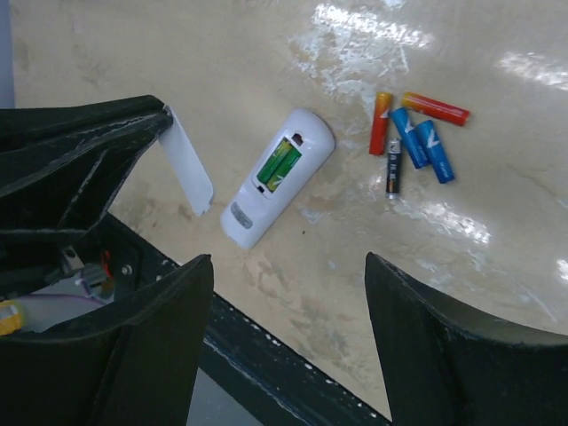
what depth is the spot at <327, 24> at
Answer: 10.1 inches
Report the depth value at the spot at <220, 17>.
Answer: 12.0 inches
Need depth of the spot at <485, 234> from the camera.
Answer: 9.2 inches
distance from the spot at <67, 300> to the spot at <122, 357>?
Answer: 25.8 inches
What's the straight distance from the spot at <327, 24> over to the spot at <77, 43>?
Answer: 13.7 inches
